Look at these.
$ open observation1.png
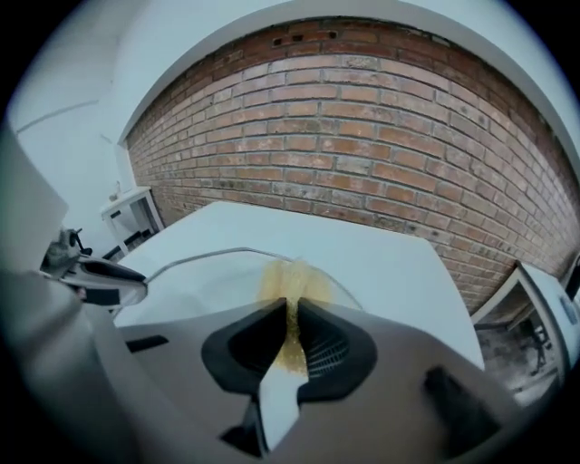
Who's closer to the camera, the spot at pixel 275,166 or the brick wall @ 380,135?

The brick wall @ 380,135.

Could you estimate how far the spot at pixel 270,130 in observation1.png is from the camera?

About 44.5 cm.

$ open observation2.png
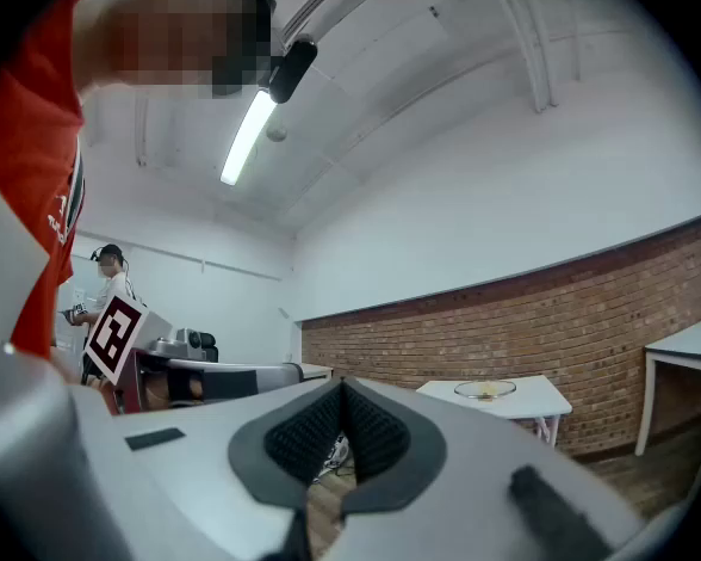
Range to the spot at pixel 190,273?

About 202.4 cm.

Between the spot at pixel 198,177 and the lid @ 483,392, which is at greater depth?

The spot at pixel 198,177.

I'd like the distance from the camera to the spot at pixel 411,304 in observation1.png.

About 18.0 cm.

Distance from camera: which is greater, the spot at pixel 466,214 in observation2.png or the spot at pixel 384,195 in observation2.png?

The spot at pixel 384,195 in observation2.png.

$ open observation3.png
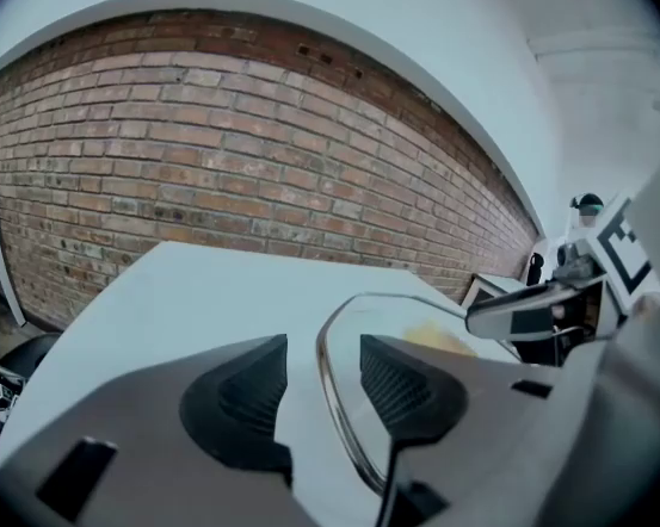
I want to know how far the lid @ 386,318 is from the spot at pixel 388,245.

About 47.4 cm.

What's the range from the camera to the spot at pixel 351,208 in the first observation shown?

About 49.3 cm.

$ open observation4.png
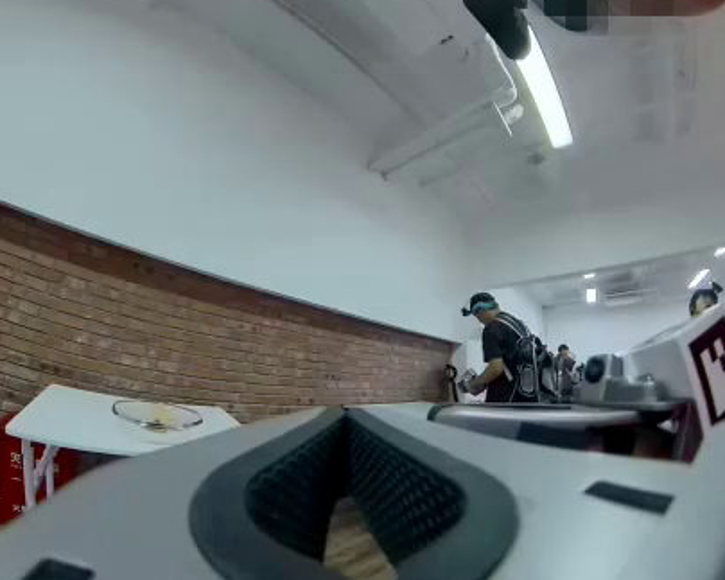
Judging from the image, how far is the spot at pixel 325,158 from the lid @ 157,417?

About 203.0 cm.

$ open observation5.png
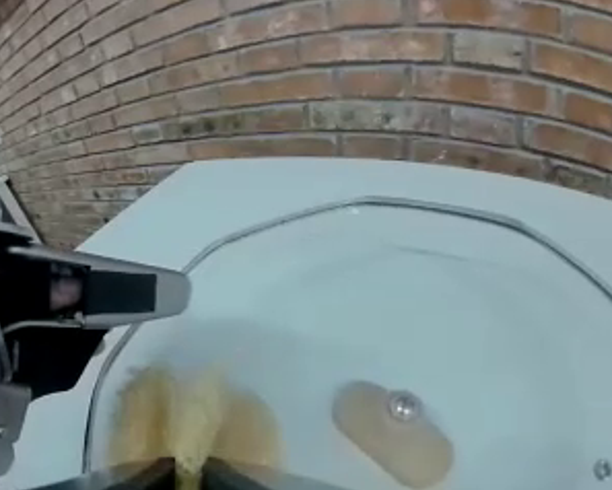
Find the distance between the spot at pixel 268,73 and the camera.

About 60.2 cm.

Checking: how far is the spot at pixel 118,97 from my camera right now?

About 72.3 cm.

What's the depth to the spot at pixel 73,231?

About 119.5 cm.

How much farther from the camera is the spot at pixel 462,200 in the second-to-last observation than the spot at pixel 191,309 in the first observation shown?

327.6 cm.

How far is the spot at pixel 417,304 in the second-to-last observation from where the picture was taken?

About 270.0 cm.

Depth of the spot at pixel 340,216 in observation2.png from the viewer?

About 257.6 cm.

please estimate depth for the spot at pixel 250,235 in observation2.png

About 283.2 cm.

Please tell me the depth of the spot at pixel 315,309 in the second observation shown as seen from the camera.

About 250.9 cm.

